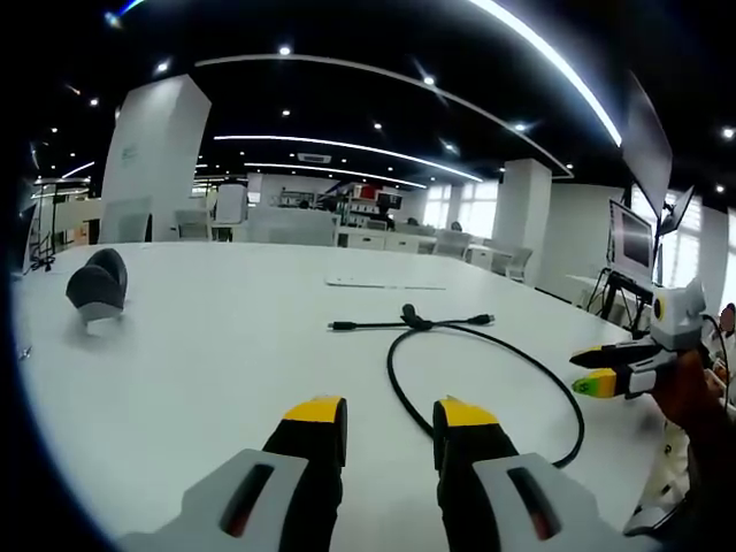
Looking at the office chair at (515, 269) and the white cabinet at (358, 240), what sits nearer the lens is the white cabinet.
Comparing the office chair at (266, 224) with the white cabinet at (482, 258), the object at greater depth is the white cabinet.
